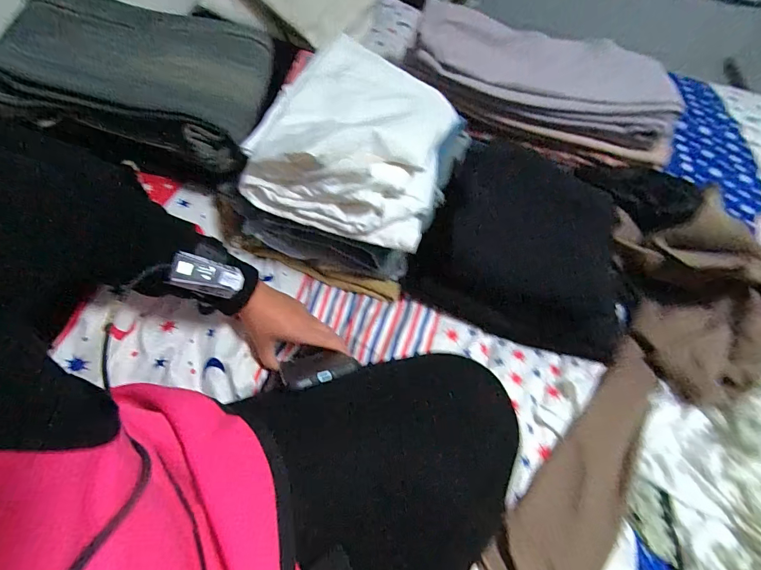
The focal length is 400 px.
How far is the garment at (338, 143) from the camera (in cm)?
53.9
